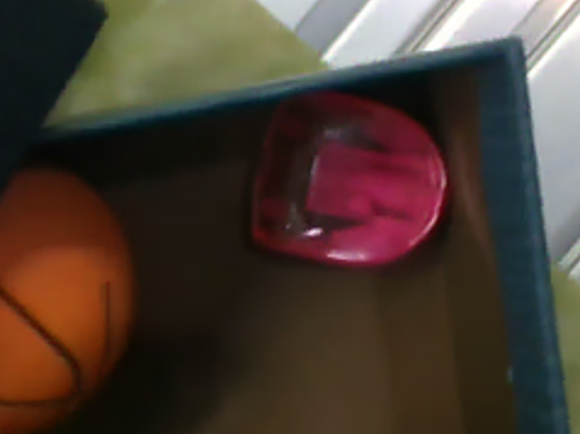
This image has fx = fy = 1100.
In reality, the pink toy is 4 cm wide.
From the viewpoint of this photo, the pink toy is 24 cm away.
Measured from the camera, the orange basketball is 20 cm away.
